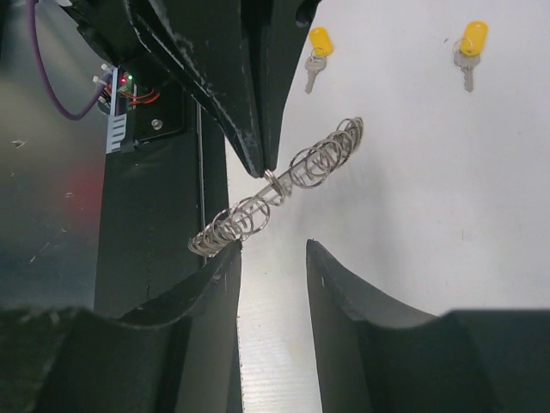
Is the yellow key at pixel (476,30) left or right of the gripper, and by how much in centimetres?

Right 22.0cm

Estimate depth: the yellow key at pixel (476,30). Measure in centimetres.

36.3cm

